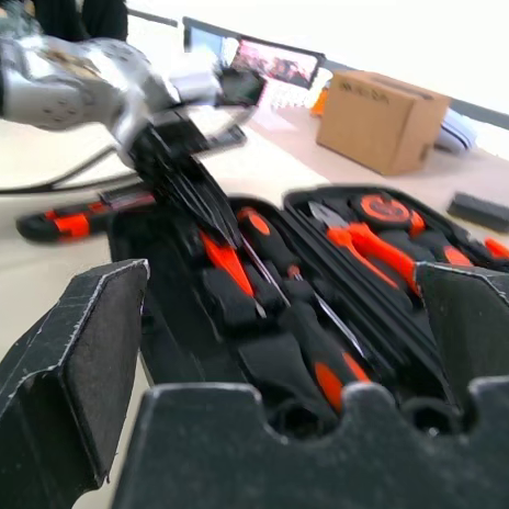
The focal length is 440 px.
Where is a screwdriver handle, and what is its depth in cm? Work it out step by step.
Location: (330, 364)
Edge pixels: (306, 365), (336, 341)
Span in the image = sqrt((336 - 306)**2 + (365 - 341)**2) = 38 px
True span ~ 2.1 cm
Distance from the camera = focal length * true span / span in the image = 440 * 2.1 / 38 = 24.3 cm
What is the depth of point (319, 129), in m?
0.61
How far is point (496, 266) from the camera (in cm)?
33.4
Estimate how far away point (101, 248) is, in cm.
34.2
